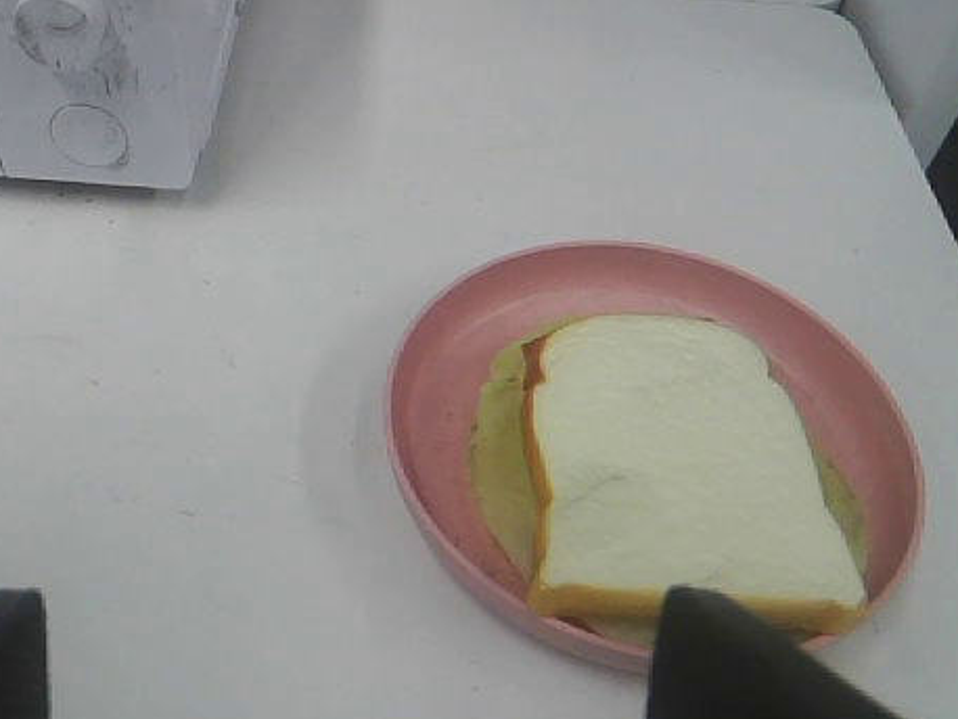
1. Suppose a fan blew on the sandwich near x=678, y=475 from the side that faces away from the centre of the picture. Which way would it get pushed, right or left?
left
2. Rotate the picture 90 degrees clockwise: which edge, bottom or top, is the sandwich near x=678, y=475 now closer to?
bottom
